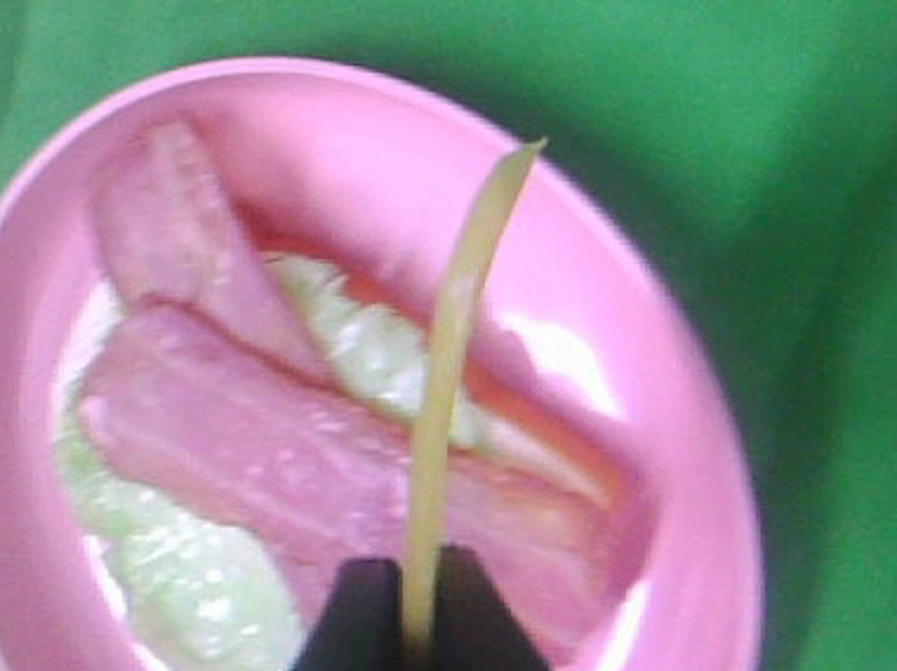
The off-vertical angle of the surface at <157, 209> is 79 degrees.
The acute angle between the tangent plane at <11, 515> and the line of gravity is 37 degrees.
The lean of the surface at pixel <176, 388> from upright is 83 degrees.
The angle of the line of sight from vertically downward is 22 degrees.
